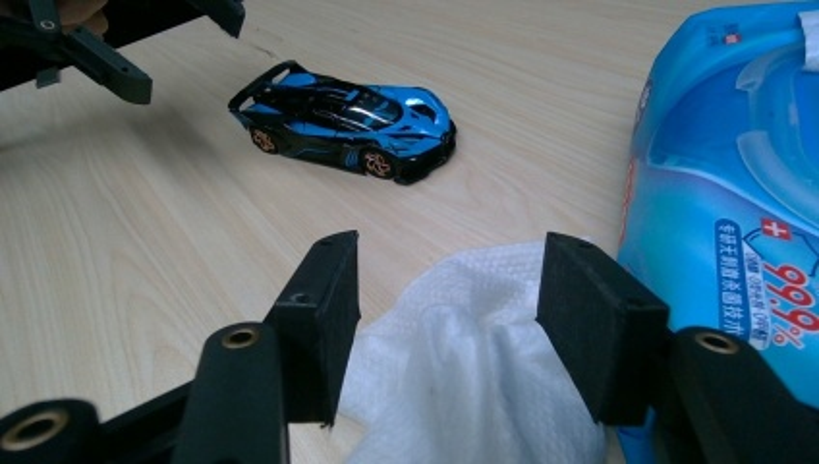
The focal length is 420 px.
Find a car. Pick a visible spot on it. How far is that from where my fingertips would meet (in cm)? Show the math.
Where the fingertips would meet: pixel (442, 256), depth ~ 11.2 cm
Car: pixel (367, 130), depth ~ 25.0 cm
Forward = object depth - fingertip depth = 25.0 - 11.2 = 13.8 cm
Right of the fingertips ~ -3.3 cm
Down from the fingertips ~ -6.7 cm
Straight-line distance = sqrt(forward**2 + right**2 + down**2) = sqrt(13.8**2 + (-3.3)**2 + (-6.7)**2) = 15.7 cm
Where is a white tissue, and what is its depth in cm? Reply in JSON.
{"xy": [462, 395], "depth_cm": 15.7}
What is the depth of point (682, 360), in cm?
6.2
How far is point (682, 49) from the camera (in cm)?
19.8
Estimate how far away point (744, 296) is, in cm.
10.6
